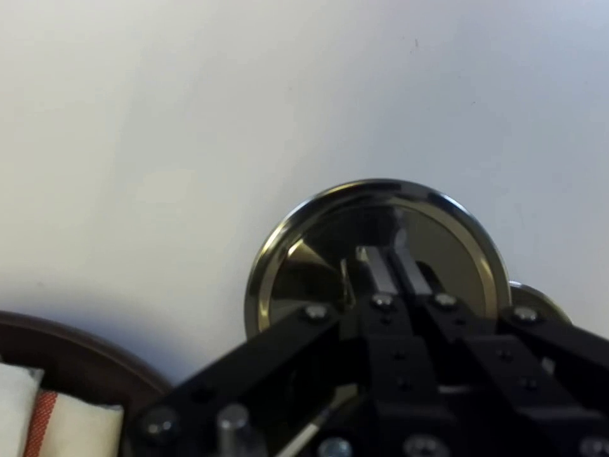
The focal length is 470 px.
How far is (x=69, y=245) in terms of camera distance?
0.294 meters

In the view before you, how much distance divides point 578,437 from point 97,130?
287 millimetres

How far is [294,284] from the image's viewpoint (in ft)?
0.663

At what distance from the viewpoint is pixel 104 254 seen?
0.296m

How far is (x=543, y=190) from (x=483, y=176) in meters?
0.040

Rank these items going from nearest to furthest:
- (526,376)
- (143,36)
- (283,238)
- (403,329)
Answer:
(526,376), (403,329), (283,238), (143,36)

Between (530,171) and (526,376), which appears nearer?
(526,376)

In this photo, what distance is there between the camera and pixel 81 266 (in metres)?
0.296

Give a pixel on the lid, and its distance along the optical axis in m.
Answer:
(457, 253), 0.199 m

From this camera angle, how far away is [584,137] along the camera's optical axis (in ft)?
0.968

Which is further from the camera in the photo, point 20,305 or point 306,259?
point 20,305

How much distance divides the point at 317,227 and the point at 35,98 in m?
0.204

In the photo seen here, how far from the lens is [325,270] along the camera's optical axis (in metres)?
0.202

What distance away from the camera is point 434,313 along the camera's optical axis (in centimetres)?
12.4

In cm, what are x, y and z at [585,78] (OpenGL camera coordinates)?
(17.4, 9.3, -29.0)

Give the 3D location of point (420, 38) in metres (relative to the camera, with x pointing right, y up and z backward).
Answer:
(0.070, 0.116, -0.285)

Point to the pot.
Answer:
[539, 300]

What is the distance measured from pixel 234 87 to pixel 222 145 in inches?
1.40

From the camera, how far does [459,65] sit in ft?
0.943
